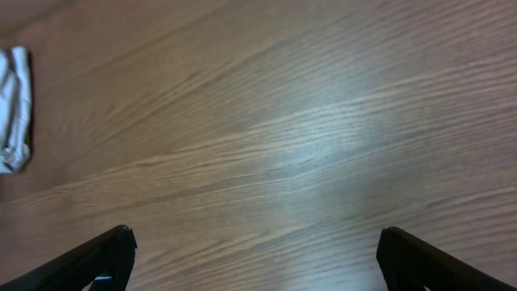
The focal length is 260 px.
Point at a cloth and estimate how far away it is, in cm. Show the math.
Pixel: (14, 73)
Edge pixels: (15, 47), (15, 170)
Apparent span = 170 − 47 = 123 px
True span ≈ 26.8 cm
Depth = focal length × true span ÷ apparent span = 260 × 26.8 ÷ 123 = 56.7 cm
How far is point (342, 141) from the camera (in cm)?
37.5
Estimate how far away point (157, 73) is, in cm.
47.6
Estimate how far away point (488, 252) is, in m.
0.32
